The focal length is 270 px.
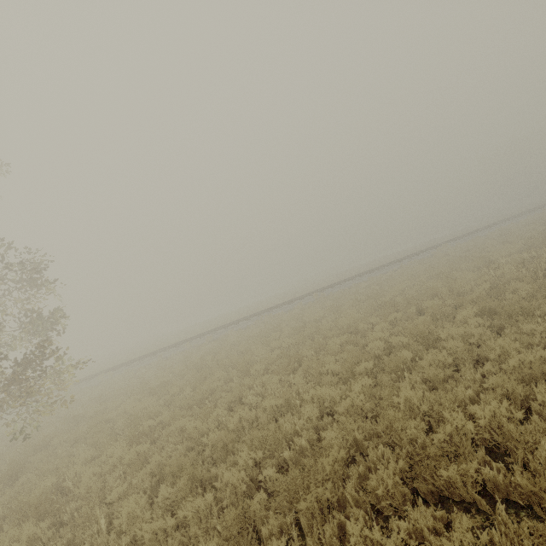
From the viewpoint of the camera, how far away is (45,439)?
34.8 ft

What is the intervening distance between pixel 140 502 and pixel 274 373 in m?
5.01

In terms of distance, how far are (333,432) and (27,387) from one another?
10813 mm

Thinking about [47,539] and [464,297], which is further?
[464,297]

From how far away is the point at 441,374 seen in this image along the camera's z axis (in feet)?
17.9

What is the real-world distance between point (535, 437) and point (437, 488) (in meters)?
1.41

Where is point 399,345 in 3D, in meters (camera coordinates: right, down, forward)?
(3.86, 2.23, 8.33)

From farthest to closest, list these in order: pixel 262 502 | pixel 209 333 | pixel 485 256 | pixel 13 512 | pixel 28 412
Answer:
pixel 209 333
pixel 485 256
pixel 28 412
pixel 13 512
pixel 262 502

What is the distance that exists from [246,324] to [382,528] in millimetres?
20765

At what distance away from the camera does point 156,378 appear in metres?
15.6

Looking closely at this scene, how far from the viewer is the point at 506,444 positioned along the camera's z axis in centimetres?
364

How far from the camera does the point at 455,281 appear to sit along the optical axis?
1248 centimetres

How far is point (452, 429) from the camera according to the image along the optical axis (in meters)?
3.98

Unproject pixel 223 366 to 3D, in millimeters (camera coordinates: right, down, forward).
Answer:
(-2229, 4245, 12406)

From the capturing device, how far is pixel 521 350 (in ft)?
17.4

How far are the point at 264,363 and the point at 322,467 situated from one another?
642 centimetres

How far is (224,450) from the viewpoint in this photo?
20.7 ft

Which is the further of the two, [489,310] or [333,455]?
[489,310]

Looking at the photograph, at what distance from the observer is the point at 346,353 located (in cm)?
832

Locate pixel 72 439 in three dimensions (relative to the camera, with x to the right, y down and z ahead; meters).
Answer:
(-7.48, 6.24, 10.21)

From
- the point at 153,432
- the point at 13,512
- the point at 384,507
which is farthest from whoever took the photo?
the point at 153,432

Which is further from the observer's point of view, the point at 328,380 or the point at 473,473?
the point at 328,380
